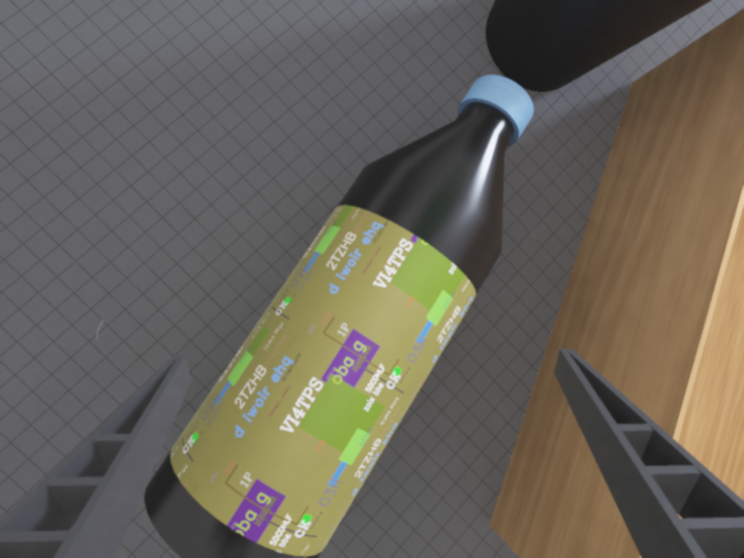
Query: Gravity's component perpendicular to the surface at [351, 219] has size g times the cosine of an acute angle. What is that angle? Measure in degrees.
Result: Approx. 51 degrees.
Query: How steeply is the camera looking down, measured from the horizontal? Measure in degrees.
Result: Approx. 79 degrees.
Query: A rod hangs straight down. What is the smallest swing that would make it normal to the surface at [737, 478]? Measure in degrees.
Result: Approx. 0 degrees.
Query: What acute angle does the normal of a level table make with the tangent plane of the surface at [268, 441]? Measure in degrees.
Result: Approx. 75 degrees.
